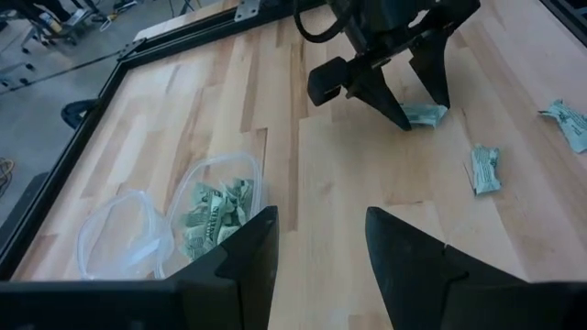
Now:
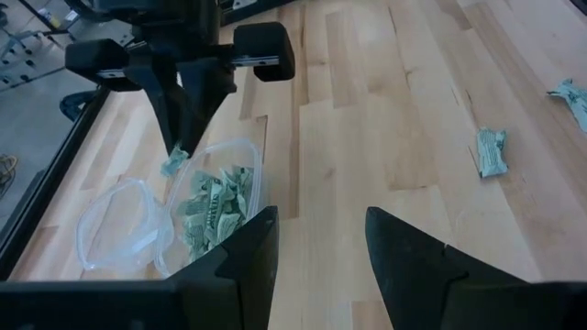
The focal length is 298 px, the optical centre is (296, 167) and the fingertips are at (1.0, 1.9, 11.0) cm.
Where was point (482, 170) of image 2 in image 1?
[476, 187]
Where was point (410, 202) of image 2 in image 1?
[406, 216]
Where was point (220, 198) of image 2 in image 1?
[220, 210]
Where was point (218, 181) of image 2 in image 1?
[218, 193]
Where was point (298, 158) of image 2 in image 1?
[297, 171]
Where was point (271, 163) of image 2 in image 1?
[270, 175]
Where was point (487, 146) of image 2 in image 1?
[481, 163]
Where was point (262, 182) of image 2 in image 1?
[262, 195]
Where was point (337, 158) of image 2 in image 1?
[336, 172]
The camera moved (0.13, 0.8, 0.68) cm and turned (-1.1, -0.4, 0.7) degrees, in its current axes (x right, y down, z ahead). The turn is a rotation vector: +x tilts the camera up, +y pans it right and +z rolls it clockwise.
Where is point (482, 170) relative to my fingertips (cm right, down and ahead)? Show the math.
In image 1: (476, 187)
Lens distortion: small
With the camera's turn undone = (476, 187) rotated by (1.1, 0.4, -0.7) degrees = (479, 179)
Disparity in y = 179 - 170 = 9 px, too small to triangulate
Depth ≈ 25.2 cm
Right of the camera ≈ 15.9 cm
Down from the camera ≈ 0.3 cm
From the fingertips = (right, down, depth) - fingertips = (15.9, 0.3, 25.2) - (1.0, 1.9, 11.0) = (14.9, -1.6, 14.2) cm
Is that point where the fingertips would close? no
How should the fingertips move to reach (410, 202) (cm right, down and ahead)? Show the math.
In image 1: (406, 216)
Lens distortion: small
With the camera's turn undone = (406, 216) rotated by (1.1, 0.4, -0.7) degrees = (409, 209)
Disparity in y = 209 - 202 = 7 px, too small to triangulate
Depth ≈ 26.3 cm
Right of the camera = (x - centre x) * depth / focal length = (410 - 296) * 26.3 / 298 = 10.1 cm
Down from the camera = (y - centre y) * depth / focal length = (202 - 167) * 26.3 / 298 = 3.1 cm
From the fingertips = (right, down, depth) - fingertips = (10.1, 3.1, 26.3) - (1.0, 1.9, 11.0) = (9.1, 1.2, 15.3) cm
Is that point where the fingertips would close? no
